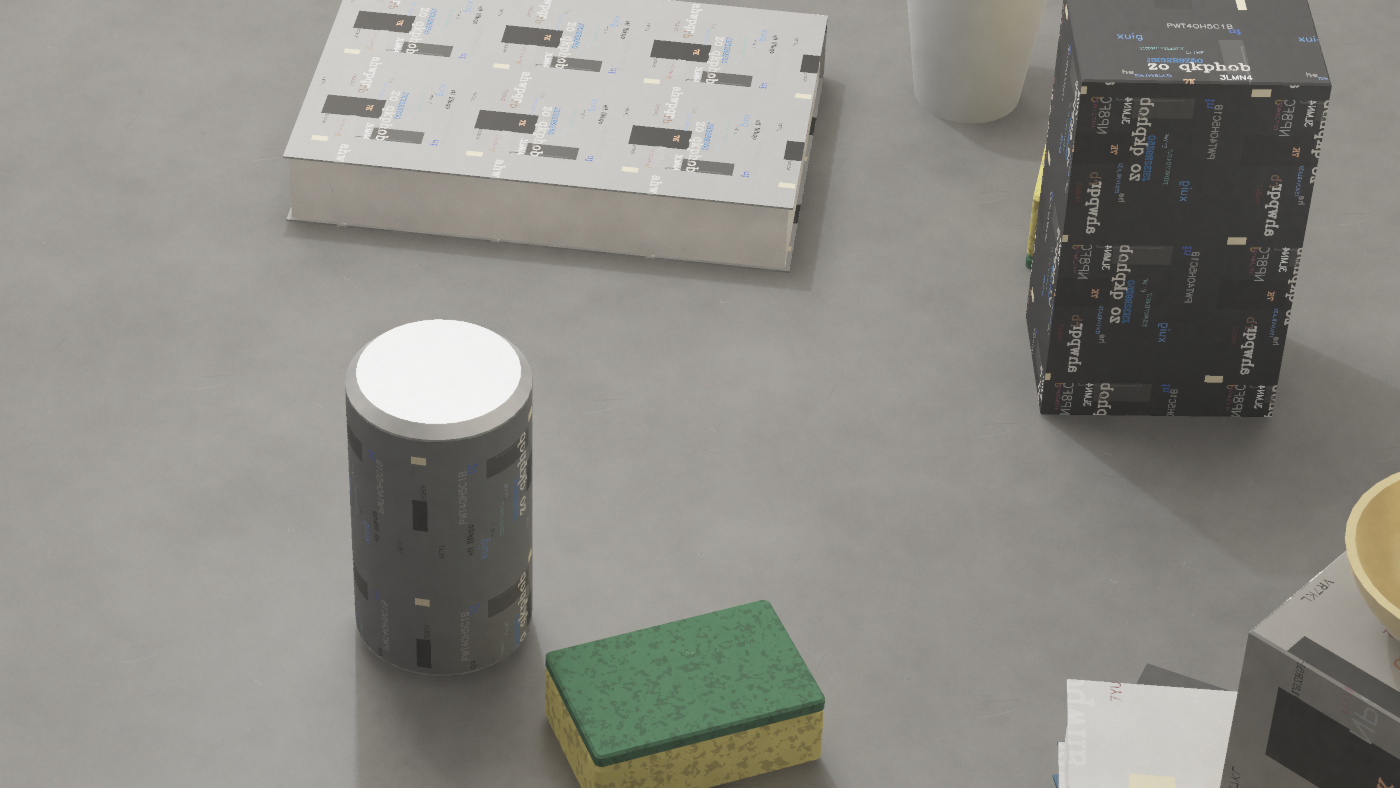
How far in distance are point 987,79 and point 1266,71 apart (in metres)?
0.251

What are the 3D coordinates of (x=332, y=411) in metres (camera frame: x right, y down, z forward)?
(-0.148, 0.007, 1.369)

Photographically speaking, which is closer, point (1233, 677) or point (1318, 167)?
point (1233, 677)

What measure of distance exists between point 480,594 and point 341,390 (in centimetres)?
18.1

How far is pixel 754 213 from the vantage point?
143.3 cm

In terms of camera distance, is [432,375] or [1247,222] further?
[1247,222]

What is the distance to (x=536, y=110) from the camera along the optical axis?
147.5 centimetres

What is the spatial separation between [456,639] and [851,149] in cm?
37.9

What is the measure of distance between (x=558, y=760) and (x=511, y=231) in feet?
1.013

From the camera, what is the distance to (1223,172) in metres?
1.305

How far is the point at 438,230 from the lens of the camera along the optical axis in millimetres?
1460

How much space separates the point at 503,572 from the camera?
1.229 metres

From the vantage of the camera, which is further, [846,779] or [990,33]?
[990,33]

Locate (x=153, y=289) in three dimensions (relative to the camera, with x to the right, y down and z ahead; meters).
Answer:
(-0.229, -0.044, 1.426)

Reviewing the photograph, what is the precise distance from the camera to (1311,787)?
1.046 meters

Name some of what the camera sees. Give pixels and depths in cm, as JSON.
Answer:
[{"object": "box", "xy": [1174, 205], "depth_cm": 131.4}, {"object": "sponge", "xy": [685, 702], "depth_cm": 120.4}]

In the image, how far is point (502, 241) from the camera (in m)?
1.458

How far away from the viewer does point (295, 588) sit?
128.8 centimetres
